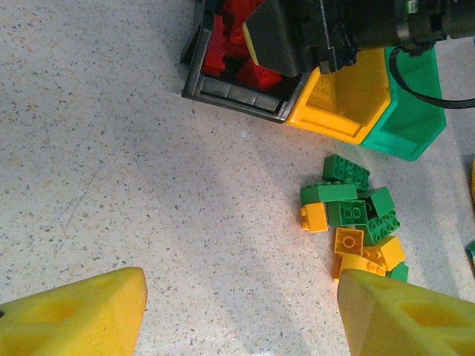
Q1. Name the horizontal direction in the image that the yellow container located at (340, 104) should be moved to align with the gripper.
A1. left

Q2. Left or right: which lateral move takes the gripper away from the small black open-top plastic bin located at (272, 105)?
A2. left

